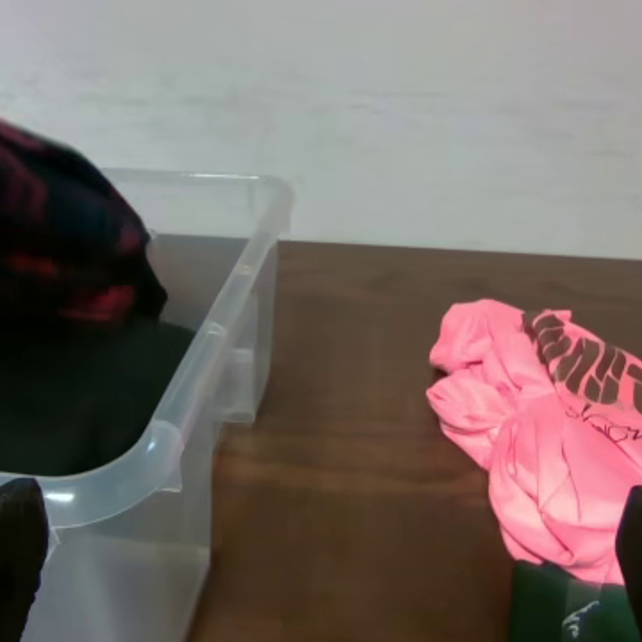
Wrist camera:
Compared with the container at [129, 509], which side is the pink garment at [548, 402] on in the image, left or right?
right
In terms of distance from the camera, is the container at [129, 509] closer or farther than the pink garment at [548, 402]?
closer
